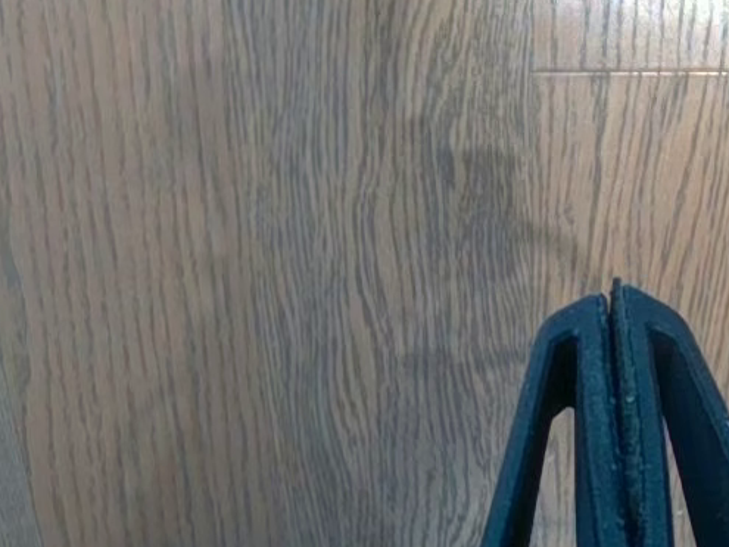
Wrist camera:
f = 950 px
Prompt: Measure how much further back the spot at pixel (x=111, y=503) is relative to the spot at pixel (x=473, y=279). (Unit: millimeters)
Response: Taking the spot at pixel (x=473, y=279) as the reference, the spot at pixel (x=111, y=503) is farther away by 68 millimeters.

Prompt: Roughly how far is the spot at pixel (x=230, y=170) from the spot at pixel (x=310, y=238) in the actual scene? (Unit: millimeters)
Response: The spot at pixel (x=230, y=170) and the spot at pixel (x=310, y=238) sit about 43 millimeters from each other.

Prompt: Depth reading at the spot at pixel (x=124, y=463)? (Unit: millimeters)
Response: The estimated depth of the spot at pixel (x=124, y=463) from the camera is 474 millimeters.

